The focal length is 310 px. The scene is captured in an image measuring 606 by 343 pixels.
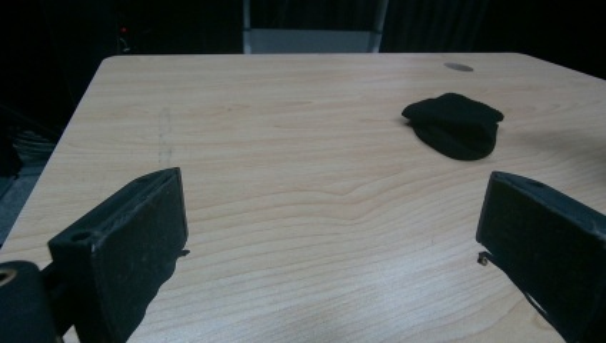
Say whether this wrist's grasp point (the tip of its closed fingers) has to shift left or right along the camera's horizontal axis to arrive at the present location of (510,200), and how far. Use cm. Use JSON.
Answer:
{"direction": "right", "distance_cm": 4.5}

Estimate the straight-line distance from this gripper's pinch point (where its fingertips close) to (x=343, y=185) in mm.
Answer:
123

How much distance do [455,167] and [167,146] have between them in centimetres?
24.6

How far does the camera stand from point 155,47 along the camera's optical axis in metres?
1.350

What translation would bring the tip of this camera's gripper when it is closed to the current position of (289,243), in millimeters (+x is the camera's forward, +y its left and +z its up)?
(70, 18, -35)

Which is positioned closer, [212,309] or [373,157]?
[212,309]

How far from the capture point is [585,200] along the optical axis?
24.4 cm

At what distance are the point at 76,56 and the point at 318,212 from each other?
3.148 ft

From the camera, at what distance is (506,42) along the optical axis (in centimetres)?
133.5

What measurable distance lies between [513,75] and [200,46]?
124.0 centimetres

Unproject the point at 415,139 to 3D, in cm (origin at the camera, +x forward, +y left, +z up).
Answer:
(30.5, -11.0, 3.2)

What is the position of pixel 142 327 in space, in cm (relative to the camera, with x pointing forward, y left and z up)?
(13.7, 7.2, -6.9)

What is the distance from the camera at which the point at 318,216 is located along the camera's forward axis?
0.672 ft

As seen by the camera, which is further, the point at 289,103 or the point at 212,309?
the point at 289,103

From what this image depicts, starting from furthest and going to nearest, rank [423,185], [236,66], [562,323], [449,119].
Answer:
[236,66]
[449,119]
[423,185]
[562,323]

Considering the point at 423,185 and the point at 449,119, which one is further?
the point at 449,119

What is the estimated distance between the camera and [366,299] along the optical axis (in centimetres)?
15.8

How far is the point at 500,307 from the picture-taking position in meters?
0.159

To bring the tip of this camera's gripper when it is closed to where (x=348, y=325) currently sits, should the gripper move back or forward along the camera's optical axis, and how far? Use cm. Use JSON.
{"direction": "forward", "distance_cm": 3.2}

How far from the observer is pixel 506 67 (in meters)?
0.573

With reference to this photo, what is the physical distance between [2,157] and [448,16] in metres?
1.912

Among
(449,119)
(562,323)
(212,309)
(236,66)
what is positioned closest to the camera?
(562,323)

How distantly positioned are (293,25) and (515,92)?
3.900 ft

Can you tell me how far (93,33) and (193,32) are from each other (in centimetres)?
52.2

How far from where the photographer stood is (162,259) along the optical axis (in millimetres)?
75

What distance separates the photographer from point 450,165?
272 mm

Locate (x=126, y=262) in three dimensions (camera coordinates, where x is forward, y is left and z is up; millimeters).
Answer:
(62, 36, -18)
